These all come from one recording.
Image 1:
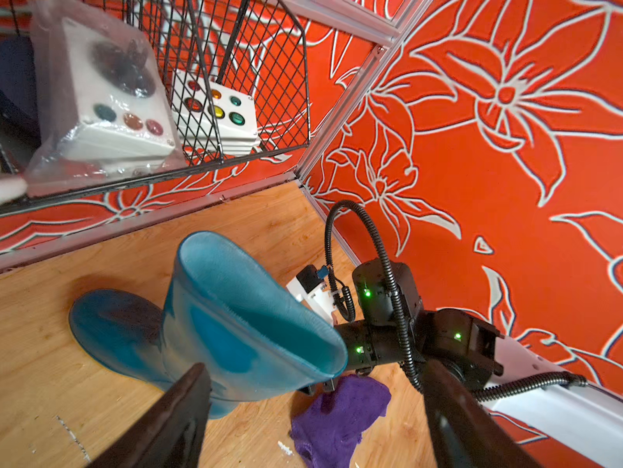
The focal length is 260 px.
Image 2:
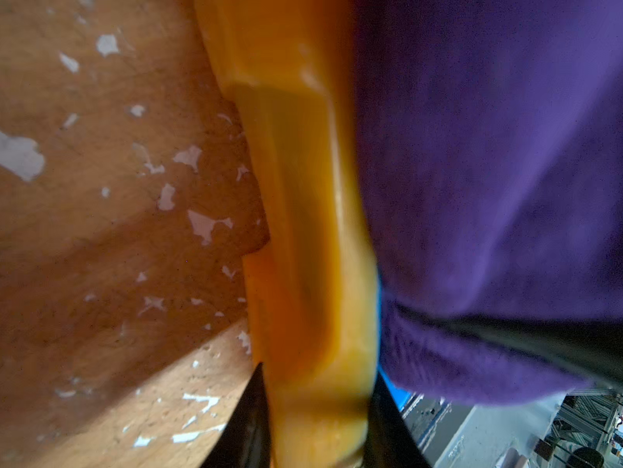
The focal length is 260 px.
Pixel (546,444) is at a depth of 55.3 cm.
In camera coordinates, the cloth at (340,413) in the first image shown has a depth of 42.8 cm.
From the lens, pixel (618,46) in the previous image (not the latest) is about 36.6 cm away.
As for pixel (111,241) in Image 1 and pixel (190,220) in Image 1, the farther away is pixel (190,220) in Image 1.
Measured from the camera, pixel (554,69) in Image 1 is 41.3 cm away.
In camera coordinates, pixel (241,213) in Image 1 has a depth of 59.2 cm.
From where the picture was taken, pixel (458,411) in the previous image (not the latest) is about 7.2 cm away.
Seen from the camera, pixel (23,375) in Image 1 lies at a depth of 31.0 cm.
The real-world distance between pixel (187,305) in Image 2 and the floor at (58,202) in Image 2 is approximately 5.0 cm.
